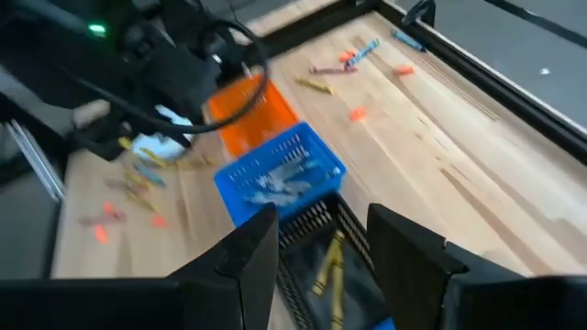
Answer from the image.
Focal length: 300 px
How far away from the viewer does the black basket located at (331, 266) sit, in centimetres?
around 36.2 cm
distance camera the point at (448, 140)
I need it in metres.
around 0.423 m
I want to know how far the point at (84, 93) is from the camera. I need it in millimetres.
around 214 mm
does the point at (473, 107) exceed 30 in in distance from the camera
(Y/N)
N
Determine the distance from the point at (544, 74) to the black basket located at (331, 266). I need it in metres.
around 1.721 m
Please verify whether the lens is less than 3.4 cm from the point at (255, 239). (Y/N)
N
